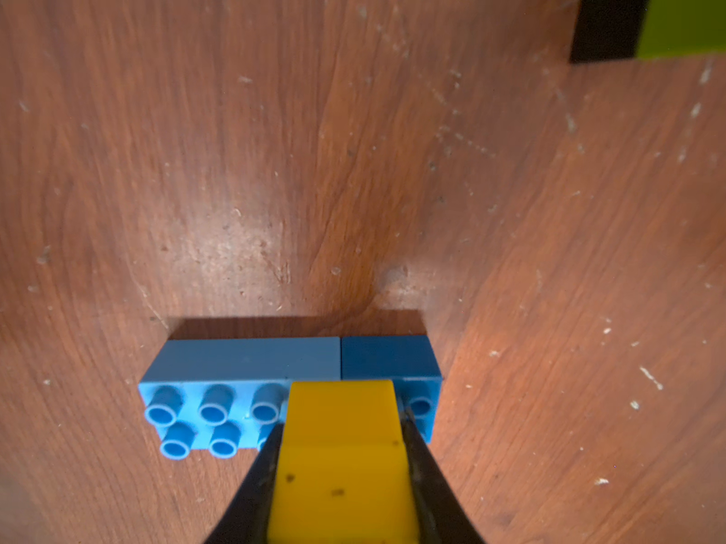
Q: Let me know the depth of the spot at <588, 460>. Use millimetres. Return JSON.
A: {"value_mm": 149}
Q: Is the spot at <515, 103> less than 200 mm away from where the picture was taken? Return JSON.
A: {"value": true}
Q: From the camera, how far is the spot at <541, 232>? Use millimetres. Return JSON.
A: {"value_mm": 91}
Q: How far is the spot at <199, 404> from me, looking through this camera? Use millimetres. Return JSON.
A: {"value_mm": 95}
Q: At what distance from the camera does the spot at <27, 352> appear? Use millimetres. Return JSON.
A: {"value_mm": 97}
